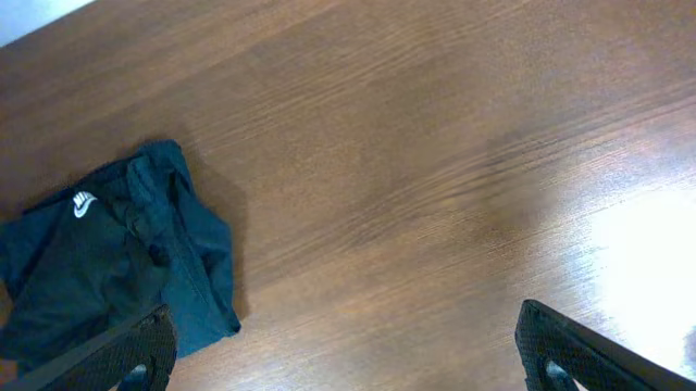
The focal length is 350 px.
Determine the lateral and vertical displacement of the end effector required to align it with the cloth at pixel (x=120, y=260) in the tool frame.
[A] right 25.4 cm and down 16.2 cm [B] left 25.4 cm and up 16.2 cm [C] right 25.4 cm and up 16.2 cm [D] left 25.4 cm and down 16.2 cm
D
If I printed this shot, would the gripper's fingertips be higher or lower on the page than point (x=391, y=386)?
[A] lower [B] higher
B
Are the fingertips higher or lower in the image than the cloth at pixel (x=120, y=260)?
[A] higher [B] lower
B
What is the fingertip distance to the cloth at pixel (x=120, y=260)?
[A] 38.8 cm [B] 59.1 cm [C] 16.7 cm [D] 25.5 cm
A
